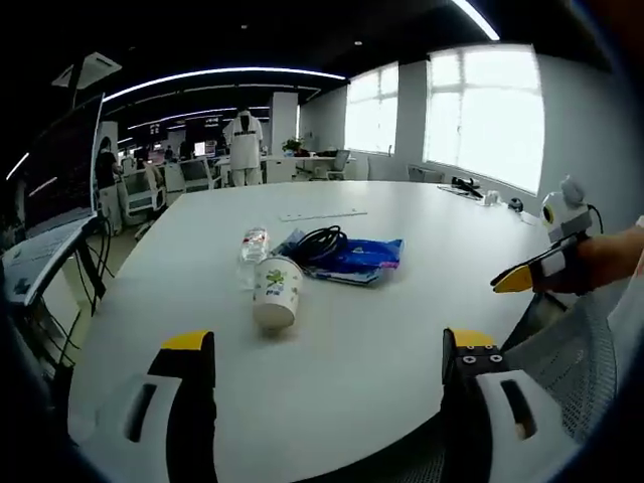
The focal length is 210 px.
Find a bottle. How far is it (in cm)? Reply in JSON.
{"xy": [254, 252], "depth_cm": 33.5}
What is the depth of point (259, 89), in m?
4.489
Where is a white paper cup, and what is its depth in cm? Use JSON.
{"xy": [278, 276], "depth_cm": 25.9}
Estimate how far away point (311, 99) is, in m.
5.855
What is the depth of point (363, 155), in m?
4.098
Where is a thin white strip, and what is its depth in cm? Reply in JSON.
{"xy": [228, 69], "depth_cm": 281.1}
